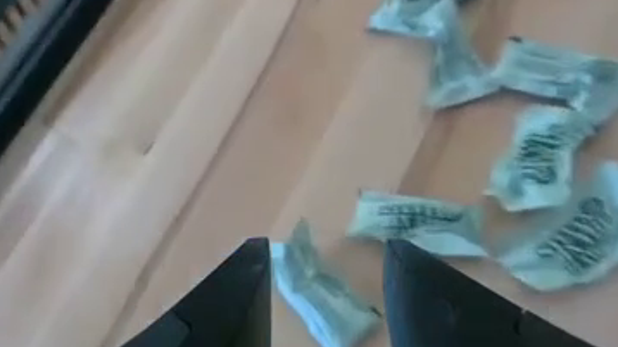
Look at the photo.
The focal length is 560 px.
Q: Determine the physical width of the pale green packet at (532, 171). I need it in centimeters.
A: 2.5 centimetres
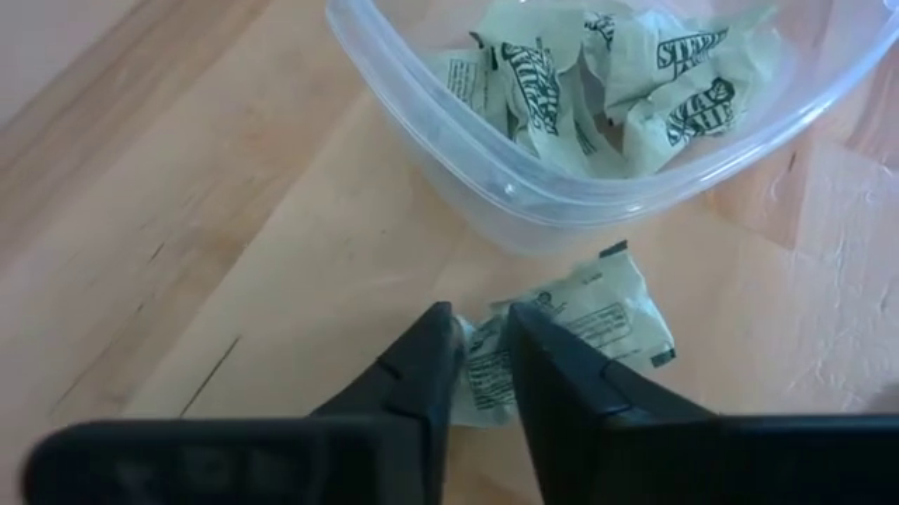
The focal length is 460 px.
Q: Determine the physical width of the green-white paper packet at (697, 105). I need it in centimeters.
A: 2.0 centimetres
